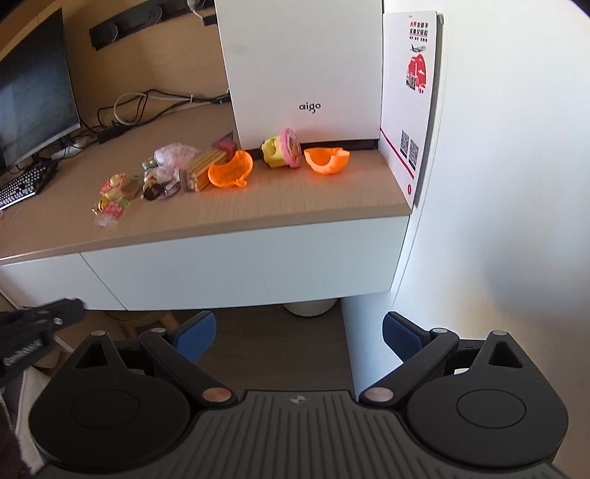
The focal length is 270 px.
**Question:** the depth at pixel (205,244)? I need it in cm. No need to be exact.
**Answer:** ~31 centimeters

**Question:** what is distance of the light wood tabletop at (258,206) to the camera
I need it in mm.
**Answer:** ~305 millimeters

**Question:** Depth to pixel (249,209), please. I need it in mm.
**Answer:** ~305 millimeters

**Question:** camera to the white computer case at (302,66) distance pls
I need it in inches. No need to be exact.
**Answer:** ~11 inches

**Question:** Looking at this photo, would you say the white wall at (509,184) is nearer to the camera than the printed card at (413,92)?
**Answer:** yes

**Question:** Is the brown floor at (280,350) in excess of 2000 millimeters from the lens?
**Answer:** no

